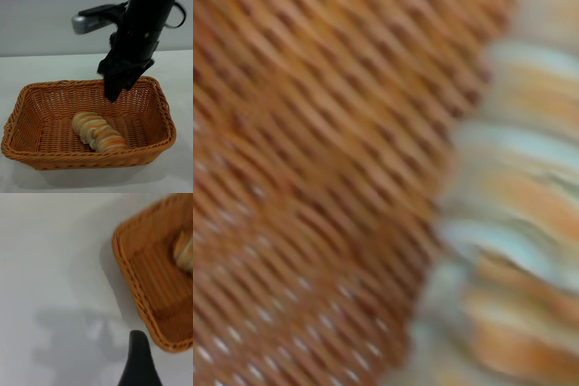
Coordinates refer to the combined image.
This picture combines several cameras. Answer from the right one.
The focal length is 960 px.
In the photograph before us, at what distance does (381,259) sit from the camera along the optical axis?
250 mm

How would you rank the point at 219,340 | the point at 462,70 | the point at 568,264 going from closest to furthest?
1. the point at 568,264
2. the point at 219,340
3. the point at 462,70

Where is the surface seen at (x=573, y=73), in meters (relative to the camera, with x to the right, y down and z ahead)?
(0.036, -0.023, 0.184)

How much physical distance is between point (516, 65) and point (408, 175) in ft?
0.199

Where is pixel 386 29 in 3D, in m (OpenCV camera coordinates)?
(0.000, -0.041, 0.244)

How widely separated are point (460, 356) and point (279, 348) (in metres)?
0.048

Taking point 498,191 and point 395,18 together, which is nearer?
point 498,191

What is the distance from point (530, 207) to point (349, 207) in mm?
74

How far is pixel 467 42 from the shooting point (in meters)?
0.240

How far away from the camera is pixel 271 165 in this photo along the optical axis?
251mm

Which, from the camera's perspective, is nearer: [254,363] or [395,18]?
[254,363]

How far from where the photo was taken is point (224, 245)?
22.8 centimetres

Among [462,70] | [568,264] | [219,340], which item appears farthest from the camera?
[462,70]

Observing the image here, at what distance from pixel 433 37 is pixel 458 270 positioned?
2.85 inches

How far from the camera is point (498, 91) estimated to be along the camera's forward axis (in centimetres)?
19.6

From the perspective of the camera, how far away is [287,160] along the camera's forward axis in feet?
0.830

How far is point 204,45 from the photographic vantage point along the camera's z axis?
25.6cm

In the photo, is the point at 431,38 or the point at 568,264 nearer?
the point at 568,264

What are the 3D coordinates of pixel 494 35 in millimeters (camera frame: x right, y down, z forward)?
(26, -39, 238)

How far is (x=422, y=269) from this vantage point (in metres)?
0.247

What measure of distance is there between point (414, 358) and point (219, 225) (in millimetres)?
60

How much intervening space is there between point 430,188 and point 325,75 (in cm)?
3.9

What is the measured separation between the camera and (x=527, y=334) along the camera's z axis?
0.613 ft
